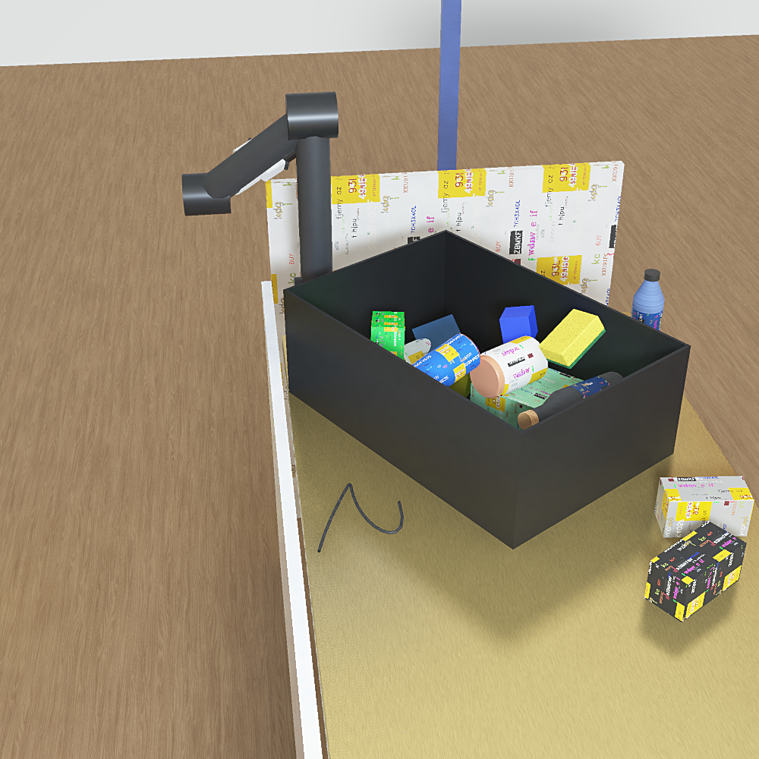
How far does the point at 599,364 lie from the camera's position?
6.798 ft

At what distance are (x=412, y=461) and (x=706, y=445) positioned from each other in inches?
21.02

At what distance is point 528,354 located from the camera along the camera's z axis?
198.4 cm

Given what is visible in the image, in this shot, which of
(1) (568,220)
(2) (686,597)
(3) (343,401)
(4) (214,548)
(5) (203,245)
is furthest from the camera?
(5) (203,245)

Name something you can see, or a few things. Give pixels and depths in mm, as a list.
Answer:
- box (703, 505): 1785 mm
- sponge (572, 338): 1947 mm

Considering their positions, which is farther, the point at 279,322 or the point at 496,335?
the point at 279,322

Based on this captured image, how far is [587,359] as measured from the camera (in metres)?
2.090

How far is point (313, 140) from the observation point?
2.037 metres

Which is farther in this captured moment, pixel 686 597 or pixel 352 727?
pixel 686 597

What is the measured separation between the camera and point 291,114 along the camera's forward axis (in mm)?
1999

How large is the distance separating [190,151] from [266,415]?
2130 mm

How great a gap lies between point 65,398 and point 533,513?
1.919 m

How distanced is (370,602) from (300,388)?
0.564 m

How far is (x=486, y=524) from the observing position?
1.829 metres

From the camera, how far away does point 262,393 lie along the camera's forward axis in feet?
10.942

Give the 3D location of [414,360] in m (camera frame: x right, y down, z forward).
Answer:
(0.066, -0.035, 2.178)

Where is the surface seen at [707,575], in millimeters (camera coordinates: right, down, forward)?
(472, 283, 1648)

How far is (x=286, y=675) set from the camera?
7.891 ft
